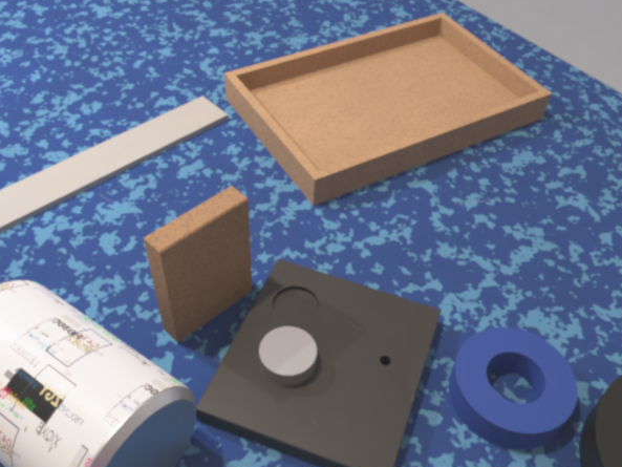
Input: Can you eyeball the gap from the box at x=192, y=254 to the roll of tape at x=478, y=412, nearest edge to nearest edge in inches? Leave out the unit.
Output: 5.1
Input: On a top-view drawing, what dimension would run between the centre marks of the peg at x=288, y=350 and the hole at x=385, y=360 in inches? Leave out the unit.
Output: 2.1
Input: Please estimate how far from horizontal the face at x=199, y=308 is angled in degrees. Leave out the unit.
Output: 90
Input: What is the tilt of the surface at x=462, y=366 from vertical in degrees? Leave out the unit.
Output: 89
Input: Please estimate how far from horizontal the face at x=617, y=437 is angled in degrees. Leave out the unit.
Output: 0
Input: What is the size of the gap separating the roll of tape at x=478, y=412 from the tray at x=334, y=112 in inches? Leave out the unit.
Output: 5.9
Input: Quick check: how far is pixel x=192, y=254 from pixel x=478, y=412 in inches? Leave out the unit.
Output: 6.7
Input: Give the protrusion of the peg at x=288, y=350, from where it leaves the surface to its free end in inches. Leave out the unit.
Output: 0.4
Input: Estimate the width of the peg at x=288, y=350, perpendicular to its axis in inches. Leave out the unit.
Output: 1.2
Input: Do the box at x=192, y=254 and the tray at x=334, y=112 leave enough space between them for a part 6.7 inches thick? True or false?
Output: false
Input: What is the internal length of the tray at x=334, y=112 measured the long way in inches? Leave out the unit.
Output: 8.2
